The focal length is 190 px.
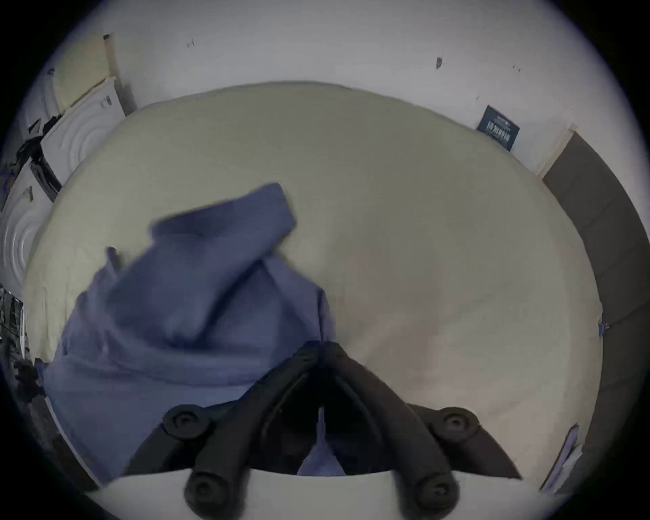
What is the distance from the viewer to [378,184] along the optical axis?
20.4cm

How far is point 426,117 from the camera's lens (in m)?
0.386

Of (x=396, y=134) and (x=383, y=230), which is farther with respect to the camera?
(x=396, y=134)

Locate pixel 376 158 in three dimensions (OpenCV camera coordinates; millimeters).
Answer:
(70, -137, 231)

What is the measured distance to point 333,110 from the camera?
31.9 cm

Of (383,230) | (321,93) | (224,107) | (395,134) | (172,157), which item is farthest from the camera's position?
(321,93)

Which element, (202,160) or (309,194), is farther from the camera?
(202,160)

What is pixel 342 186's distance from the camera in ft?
0.646

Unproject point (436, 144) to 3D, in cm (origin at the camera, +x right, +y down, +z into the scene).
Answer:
(21.8, -22.6, 29.0)

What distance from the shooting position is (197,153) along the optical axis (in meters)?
0.226

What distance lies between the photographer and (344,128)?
274 millimetres

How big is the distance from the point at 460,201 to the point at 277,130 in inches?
11.54

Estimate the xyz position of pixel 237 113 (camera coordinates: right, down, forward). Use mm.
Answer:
(-187, -312, 305)

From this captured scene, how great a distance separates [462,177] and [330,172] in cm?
22.0

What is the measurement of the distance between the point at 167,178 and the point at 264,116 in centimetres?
21.4

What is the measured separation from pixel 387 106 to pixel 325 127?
275 millimetres

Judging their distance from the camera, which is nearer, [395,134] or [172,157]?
[172,157]

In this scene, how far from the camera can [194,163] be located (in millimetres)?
213

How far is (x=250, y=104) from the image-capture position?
1.111 feet

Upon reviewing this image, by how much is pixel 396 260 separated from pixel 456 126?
0.593 meters

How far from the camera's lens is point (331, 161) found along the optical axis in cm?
21.9

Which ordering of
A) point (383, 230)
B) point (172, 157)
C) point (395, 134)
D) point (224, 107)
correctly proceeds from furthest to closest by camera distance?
point (224, 107) → point (395, 134) → point (172, 157) → point (383, 230)

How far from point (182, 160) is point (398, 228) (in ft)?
1.053
